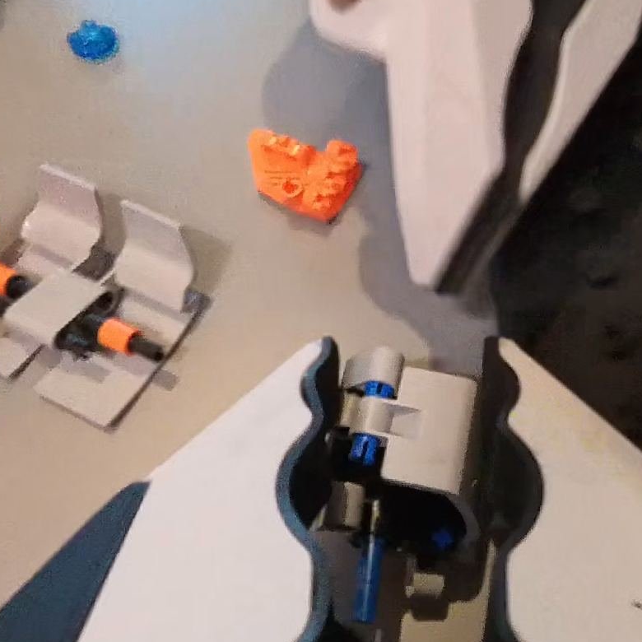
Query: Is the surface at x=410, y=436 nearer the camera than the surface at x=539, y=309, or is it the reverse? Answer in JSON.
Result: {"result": "surface at x=410, y=436"}
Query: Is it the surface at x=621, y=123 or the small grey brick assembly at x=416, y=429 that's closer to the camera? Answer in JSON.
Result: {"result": "small grey brick assembly at x=416, y=429"}
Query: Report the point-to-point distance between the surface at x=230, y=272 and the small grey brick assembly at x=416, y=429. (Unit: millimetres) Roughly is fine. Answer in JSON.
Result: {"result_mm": 98}
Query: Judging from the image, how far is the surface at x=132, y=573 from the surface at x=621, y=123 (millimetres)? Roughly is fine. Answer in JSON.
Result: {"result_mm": 186}
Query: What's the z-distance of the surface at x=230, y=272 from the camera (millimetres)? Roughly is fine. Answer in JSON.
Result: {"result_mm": 205}
